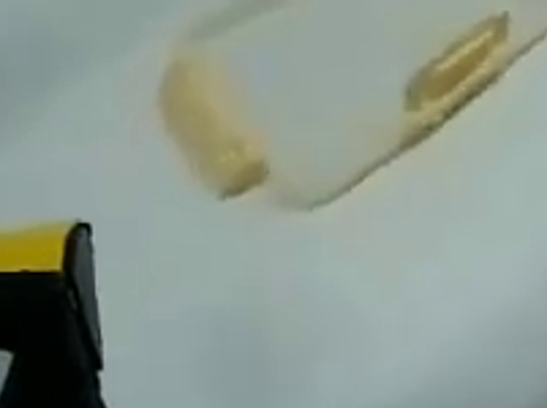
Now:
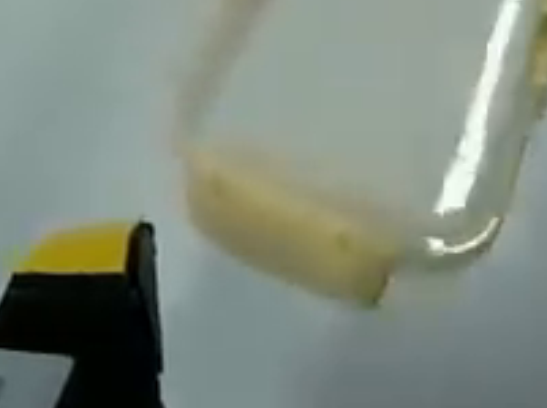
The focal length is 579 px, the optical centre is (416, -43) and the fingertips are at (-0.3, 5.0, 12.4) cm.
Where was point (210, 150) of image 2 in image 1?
[193, 55]
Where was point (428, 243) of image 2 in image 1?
[289, 180]
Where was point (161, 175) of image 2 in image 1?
[155, 60]
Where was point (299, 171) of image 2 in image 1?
[239, 97]
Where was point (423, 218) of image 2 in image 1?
[293, 164]
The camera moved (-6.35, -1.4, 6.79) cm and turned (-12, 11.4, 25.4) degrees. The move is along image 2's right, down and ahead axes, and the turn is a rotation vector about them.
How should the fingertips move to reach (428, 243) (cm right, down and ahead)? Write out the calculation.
Match in image 1: (289, 180)
Lens distortion: large, but it mostly cancels out here
With the camera's turn undone = (289, 180) rotated by (12, -11.4, -25.4) degrees = (261, 116)
Disparity in x = 261 - 428 = -167 px
Pixels from centre = 261 - 416 = -155 px
Depth = (focal length * move right - pixels from centre * move ahead) / disparity = (579 * (-6.35) - (-155) * 6.79) / (-167) = (-3676.65 - (-1052.45)) / (-167) = -2624.2 / (-167) = 15.7 cm
Right of the camera ≈ 0.4 cm
Down from the camera ≈ 8.5 cm
Offset = (right, down, depth) - fingertips = (0.4, 8.5, 15.7) - (-0.3, 5.0, 12.4) = (0.7, 3.5, 3.3) cm
If I closed now, would that point be between the fingertips? no
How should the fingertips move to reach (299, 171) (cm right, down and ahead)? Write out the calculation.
Match in image 1: (239, 97)
Lens distortion: large, but it mostly cancels out here
With the camera's turn undone = (239, 97) rotated by (12, -11.4, -25.4) degrees = (173, 71)
Disparity in x = 173 - 299 = -126 px
Pixels from centre = 173 - 416 = -243 px
Depth = (focal length * move right - pixels from centre * move ahead) / disparity = (579 * (-6.35) - (-243) * 6.79) / (-126) = (-3676.65 - (-1649.97)) / (-126) = -2026.68 / (-126) = 16.1 cm
Right of the camera ≈ -3.5 cm
Down from the camera ≈ 6.3 cm
Offset = (right, down, depth) - fingertips = (-3.5, 6.3, 16.1) - (-0.3, 5.0, 12.4) = (-3.2, 1.3, 3.7) cm
If I closed now, would that point be between the fingertips? no
